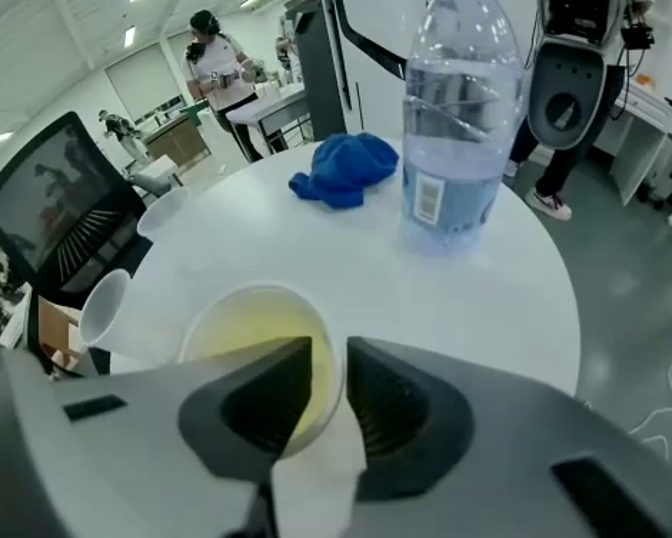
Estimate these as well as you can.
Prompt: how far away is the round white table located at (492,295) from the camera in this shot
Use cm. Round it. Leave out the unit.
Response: 14

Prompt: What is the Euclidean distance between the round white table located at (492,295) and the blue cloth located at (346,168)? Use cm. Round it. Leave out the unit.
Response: 17

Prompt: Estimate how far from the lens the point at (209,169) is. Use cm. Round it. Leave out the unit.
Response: 239

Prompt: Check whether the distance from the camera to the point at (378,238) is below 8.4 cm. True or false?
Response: False

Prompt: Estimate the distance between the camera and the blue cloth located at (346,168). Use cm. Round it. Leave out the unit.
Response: 20

